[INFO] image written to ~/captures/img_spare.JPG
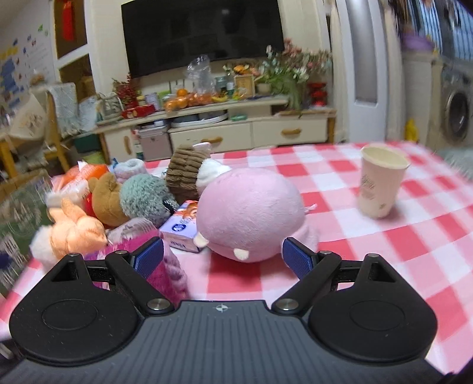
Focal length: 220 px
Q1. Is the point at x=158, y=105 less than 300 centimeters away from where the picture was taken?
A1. yes

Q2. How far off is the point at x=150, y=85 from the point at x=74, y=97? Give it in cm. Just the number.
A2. 68

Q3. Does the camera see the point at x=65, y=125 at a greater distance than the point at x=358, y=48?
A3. yes

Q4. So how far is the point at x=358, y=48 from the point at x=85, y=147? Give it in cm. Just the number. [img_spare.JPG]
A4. 186

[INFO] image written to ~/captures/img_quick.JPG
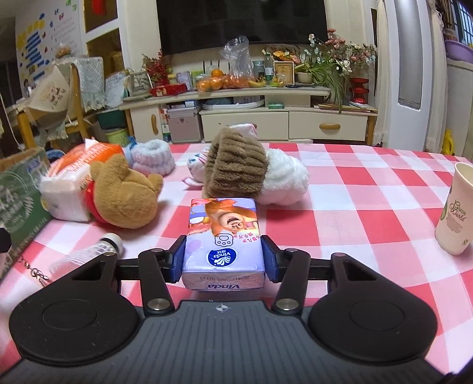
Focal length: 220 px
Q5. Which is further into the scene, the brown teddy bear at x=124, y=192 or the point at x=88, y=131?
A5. point at x=88, y=131

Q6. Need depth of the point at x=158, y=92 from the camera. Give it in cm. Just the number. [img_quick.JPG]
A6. 128

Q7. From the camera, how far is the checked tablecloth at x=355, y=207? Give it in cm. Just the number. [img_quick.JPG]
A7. 20

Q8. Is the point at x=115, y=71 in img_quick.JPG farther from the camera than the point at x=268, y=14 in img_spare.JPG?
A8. yes

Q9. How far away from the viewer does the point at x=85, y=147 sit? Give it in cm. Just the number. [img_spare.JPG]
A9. 134

